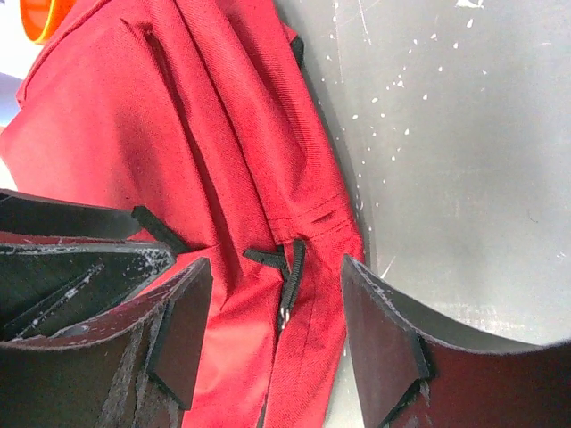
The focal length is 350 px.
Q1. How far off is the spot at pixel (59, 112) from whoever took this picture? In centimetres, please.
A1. Roughly 25.5 centimetres

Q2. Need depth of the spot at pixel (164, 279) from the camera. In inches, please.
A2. Roughly 8.3 inches

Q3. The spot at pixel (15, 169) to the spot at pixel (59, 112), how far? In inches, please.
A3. Roughly 4.1 inches

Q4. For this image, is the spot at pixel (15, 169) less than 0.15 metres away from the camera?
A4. Nope

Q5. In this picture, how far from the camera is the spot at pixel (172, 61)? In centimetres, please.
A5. Roughly 21.2 centimetres

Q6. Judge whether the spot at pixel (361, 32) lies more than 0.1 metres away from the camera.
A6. Yep

